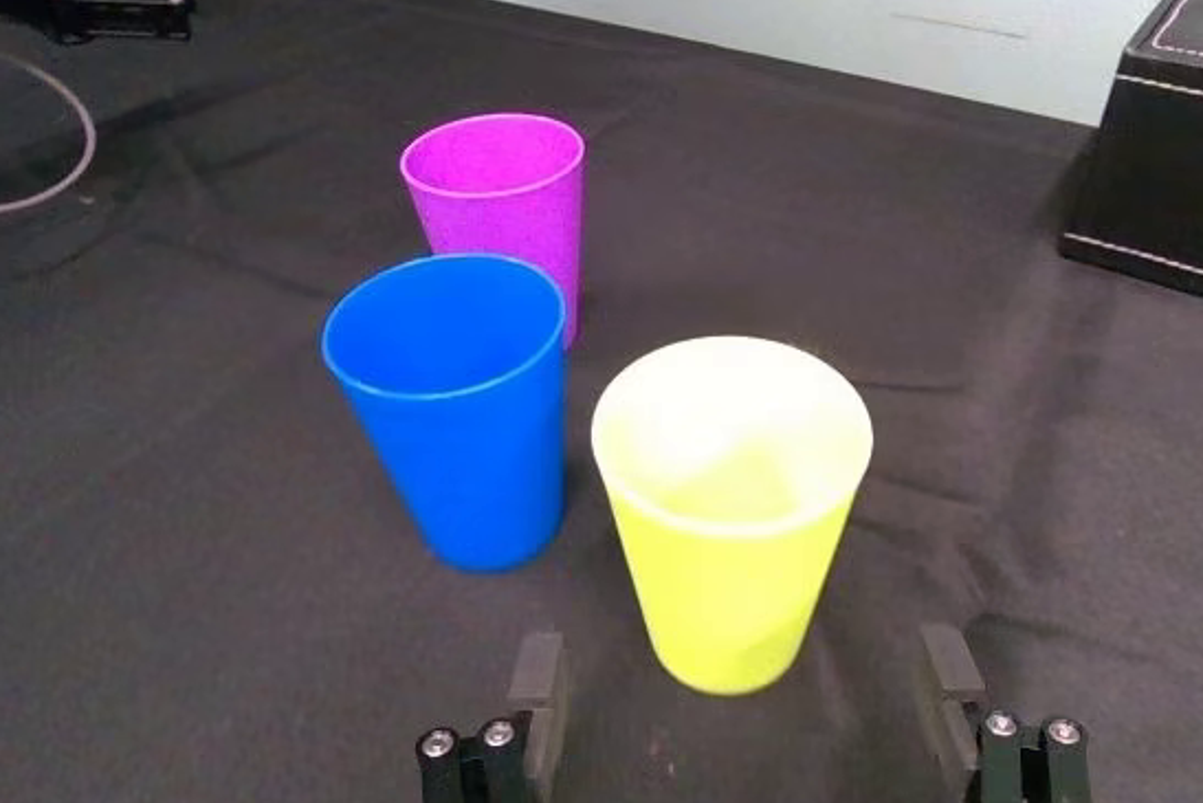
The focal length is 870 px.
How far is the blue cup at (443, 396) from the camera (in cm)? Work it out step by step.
Real size ~ 9.1 cm
Edge pixels: (443, 256), (443, 559)
Size in pixels = 559 - 256 = 303 px
Depth = focal length * real size / size in pixels = 870 * 9.1 / 303 = 26.1 cm
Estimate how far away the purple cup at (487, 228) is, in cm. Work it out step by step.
Real size ~ 5.4 cm
Edge pixels: (423, 226), (579, 231)
Size in pixels = sqrt((579 - 423)**2 + (231 - 226)**2) = 156 px
Depth = focal length * real size / size in pixels = 870 * 5.4 / 156 = 30.1 cm
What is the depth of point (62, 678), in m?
0.241
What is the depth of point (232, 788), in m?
0.218
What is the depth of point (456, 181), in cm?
33.0
